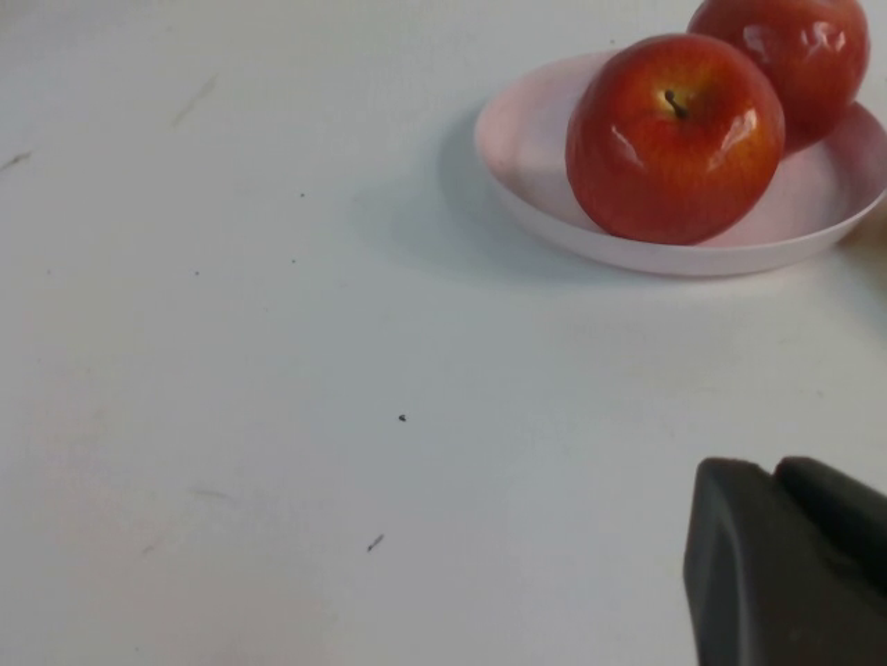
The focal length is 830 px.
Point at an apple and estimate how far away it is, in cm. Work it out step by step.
Position in the image: (675, 132)
Opposite edges: (567, 139), (783, 139)
Apparent size = 783 - 567 = 216 px
Actual size ≈ 7.8 cm
Depth = focal length · actual size / apparent size = 830 · 7.8 / 216 = 30.0 cm
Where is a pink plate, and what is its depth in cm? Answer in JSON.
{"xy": [826, 186], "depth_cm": 37.4}
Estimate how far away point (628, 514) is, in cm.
25.9
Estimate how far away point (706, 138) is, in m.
0.300
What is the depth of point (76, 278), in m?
0.372
